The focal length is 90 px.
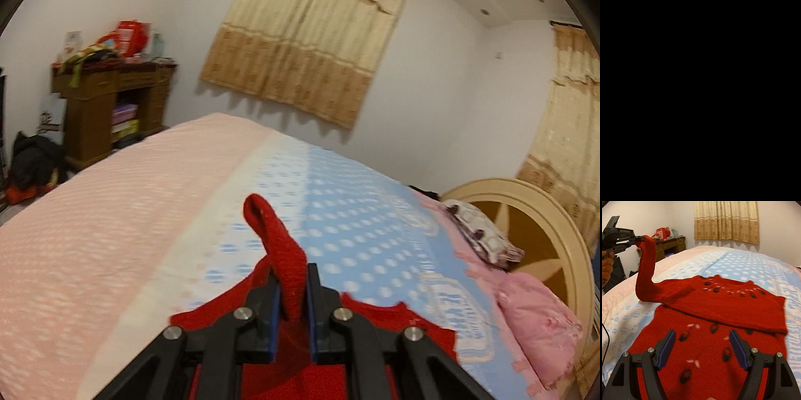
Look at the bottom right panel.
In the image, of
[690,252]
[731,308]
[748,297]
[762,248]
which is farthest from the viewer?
[762,248]

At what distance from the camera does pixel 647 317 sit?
0.257 m

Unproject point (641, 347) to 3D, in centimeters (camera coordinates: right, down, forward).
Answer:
(-14.8, 11.2, 17.4)

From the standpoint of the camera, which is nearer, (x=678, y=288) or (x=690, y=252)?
(x=678, y=288)

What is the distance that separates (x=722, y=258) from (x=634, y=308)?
665mm

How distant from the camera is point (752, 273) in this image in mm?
444

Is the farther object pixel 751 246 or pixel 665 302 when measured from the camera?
pixel 751 246

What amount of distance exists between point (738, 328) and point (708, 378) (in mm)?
129

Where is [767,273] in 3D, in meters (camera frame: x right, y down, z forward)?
(0.405, -0.179, 0.464)

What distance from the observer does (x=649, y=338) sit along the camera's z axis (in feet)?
0.640

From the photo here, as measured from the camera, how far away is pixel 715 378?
121mm

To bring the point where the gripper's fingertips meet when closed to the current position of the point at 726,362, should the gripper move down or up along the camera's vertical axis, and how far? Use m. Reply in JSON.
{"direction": "down", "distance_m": 0.070}

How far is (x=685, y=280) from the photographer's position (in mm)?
407

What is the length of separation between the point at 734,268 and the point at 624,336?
2.006 feet

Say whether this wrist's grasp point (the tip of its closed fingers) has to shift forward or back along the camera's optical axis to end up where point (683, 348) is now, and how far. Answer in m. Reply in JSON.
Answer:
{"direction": "forward", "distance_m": 0.049}

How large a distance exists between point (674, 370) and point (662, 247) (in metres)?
2.198

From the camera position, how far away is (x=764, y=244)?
1439 mm

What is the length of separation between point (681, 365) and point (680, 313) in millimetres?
141

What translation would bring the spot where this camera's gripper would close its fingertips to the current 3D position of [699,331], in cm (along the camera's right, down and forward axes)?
(-0.8, 2.6, 7.9)

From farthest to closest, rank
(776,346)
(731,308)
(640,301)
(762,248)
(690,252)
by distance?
1. (762,248)
2. (690,252)
3. (640,301)
4. (731,308)
5. (776,346)

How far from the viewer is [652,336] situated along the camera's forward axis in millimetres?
198

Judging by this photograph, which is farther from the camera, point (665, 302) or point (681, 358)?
point (665, 302)

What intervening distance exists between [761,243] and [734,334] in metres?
2.281

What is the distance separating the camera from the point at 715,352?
0.537 ft

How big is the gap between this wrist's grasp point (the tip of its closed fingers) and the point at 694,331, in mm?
87

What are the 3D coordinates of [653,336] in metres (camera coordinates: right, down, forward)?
(-0.117, 0.087, 0.198)

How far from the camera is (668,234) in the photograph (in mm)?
2037
